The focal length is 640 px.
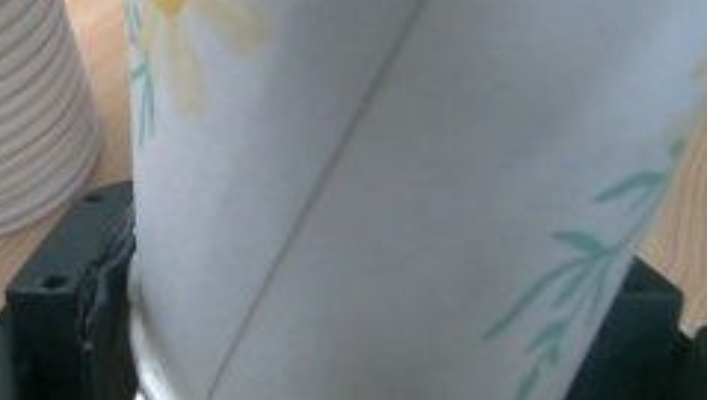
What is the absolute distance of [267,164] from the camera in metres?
0.056

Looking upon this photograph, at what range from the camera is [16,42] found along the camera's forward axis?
0.141 meters

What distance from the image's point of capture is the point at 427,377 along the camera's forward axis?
0.210 ft

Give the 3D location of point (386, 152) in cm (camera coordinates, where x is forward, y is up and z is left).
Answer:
(5.3, 0.4, -0.2)

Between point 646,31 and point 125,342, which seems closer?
point 646,31

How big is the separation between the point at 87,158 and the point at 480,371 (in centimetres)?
15.1

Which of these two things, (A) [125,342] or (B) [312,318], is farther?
(A) [125,342]

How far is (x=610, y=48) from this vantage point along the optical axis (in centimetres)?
5.0

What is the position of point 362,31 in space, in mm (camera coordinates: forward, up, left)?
(49, 12, 0)

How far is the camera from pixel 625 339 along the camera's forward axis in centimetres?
8.3

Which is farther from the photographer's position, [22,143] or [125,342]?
[22,143]

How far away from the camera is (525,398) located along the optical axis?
71mm

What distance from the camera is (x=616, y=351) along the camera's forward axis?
0.083 m

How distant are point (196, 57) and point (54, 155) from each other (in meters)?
0.130

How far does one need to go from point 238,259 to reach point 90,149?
14.0 cm

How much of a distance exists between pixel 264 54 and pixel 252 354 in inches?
1.21

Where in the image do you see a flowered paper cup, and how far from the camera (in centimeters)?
(374,208), 5.5 centimeters

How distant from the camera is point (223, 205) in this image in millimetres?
60
